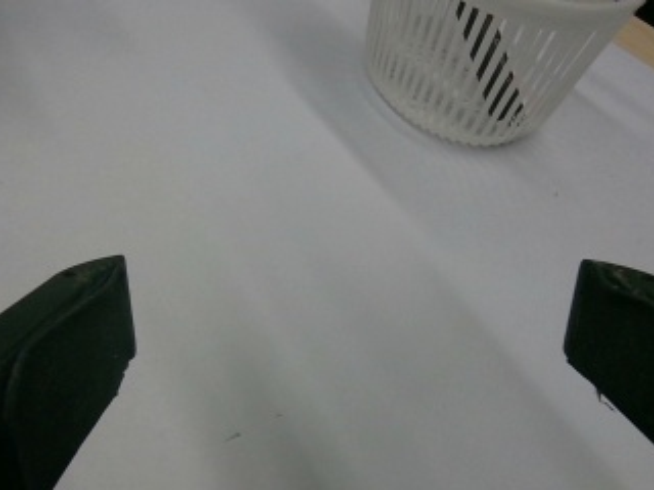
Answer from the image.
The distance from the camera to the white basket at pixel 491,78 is 23 cm.
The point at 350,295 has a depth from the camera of 21 cm.
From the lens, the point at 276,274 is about 21 cm away.
